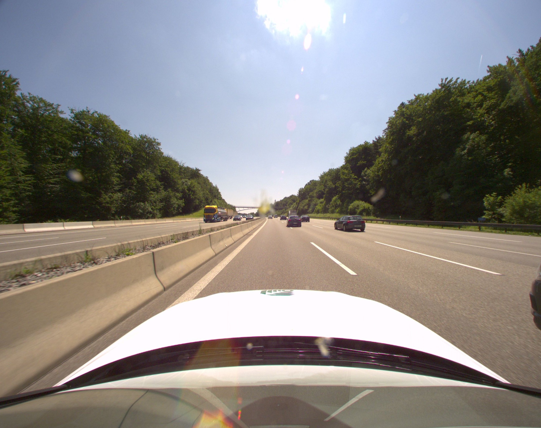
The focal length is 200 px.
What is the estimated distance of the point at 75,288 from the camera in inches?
97.9

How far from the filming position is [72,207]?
6664 mm

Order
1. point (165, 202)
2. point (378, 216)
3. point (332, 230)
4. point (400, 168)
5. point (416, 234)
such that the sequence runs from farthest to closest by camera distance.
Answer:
1. point (165, 202)
2. point (378, 216)
3. point (400, 168)
4. point (332, 230)
5. point (416, 234)

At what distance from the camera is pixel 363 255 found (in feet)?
24.6

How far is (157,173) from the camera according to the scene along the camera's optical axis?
69064 millimetres

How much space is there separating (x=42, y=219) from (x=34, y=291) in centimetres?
558

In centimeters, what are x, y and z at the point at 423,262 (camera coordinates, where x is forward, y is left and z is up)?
(621, -456, -151)

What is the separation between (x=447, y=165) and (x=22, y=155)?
79.5 m

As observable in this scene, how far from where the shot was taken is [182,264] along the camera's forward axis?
204 inches

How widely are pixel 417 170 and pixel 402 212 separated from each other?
11700 millimetres

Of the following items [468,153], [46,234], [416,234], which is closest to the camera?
[46,234]

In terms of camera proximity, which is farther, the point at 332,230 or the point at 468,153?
the point at 468,153

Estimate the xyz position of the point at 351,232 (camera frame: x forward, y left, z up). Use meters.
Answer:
(17.50, -6.68, -1.64)

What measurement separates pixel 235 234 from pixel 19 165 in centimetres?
5678

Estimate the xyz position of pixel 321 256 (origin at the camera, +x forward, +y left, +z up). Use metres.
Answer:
(7.26, -1.68, -1.56)

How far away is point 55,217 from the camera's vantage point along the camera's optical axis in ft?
20.0

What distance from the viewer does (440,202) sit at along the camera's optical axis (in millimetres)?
32756

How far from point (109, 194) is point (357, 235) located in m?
62.4

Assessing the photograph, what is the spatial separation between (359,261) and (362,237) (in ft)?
23.6

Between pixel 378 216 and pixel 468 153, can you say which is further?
pixel 378 216

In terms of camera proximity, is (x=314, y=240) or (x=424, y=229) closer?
(x=314, y=240)

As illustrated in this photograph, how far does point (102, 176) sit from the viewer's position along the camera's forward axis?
5188 cm

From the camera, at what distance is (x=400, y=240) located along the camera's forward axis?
11.6 metres
